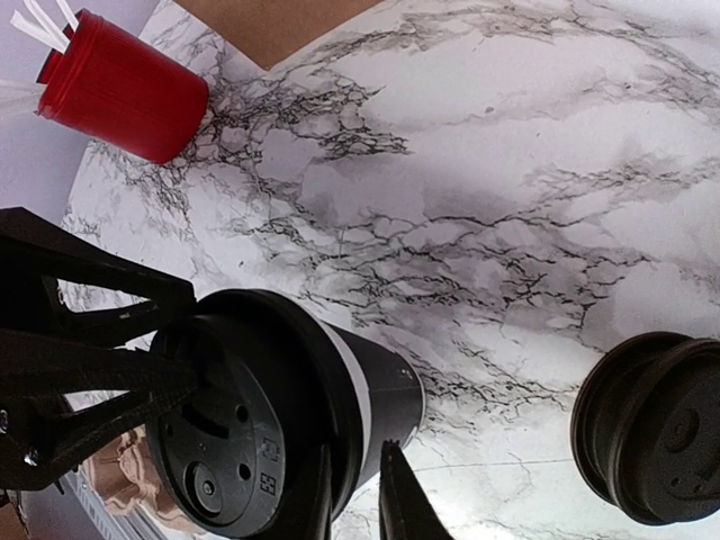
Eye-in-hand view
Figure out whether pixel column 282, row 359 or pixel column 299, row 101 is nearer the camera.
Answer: pixel column 282, row 359
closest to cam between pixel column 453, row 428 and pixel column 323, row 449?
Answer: pixel column 323, row 449
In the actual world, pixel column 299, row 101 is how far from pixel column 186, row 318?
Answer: 8.7in
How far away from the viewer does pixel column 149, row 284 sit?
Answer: 4.8in
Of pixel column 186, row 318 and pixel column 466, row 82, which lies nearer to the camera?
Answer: pixel column 186, row 318
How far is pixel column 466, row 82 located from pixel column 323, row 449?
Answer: 8.7in
